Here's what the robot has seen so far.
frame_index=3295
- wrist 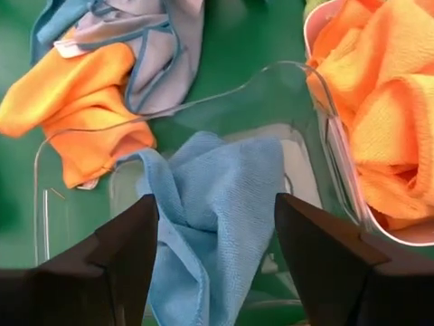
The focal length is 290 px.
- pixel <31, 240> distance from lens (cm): 35.8
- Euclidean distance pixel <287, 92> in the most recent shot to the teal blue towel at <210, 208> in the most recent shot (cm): 16.3
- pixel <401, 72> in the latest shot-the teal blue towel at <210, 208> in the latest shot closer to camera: pixel <401, 72> in the latest shot
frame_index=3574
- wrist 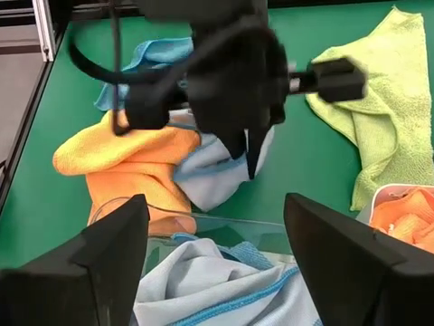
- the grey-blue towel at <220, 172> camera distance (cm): 35.4
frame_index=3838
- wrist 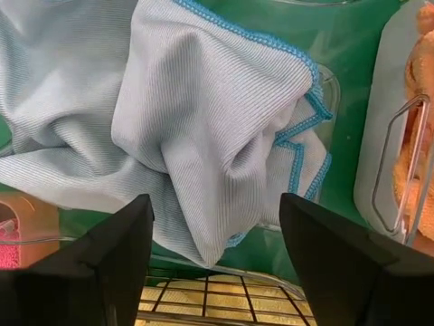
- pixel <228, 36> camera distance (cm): 13.6
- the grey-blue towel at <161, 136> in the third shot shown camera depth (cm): 15.9
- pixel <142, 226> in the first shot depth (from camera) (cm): 8.1
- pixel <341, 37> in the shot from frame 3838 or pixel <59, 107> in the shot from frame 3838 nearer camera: pixel <59, 107> in the shot from frame 3838
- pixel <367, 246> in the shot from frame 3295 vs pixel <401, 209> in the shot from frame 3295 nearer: pixel <367, 246> in the shot from frame 3295
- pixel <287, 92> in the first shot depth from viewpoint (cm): 32.0
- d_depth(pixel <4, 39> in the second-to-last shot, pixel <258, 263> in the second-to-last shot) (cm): 148.5
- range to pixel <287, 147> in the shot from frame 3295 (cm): 30.8
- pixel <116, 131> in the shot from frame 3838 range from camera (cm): 15.9
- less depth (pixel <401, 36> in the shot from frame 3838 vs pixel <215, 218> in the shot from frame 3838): pixel <215, 218> in the shot from frame 3838
